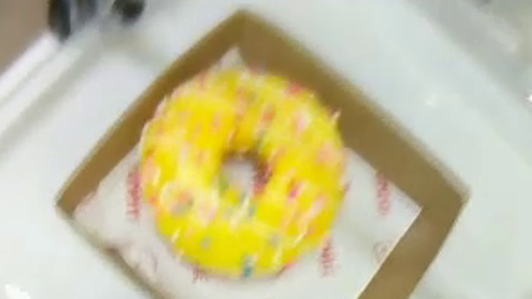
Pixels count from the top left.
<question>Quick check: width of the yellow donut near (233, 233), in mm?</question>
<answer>approx. 89 millimeters</answer>
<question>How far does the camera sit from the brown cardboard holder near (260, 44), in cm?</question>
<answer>approx. 30.4 centimeters</answer>
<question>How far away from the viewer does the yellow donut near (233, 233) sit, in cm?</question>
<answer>approx. 27.0 centimeters</answer>
